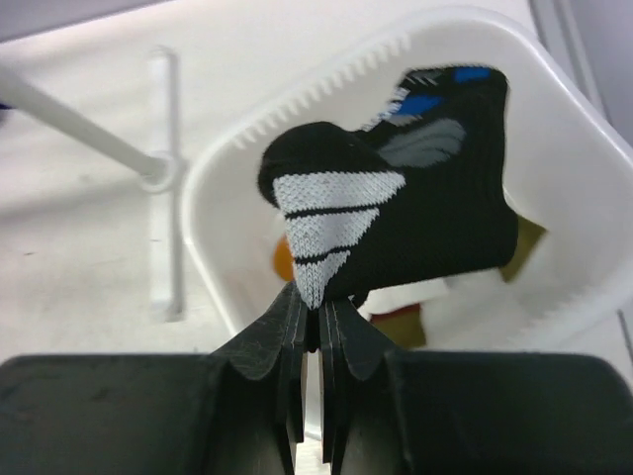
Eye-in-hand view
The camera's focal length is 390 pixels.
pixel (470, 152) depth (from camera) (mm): 125
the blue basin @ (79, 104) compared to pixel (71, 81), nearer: Blue basin not found.
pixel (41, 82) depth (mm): 586
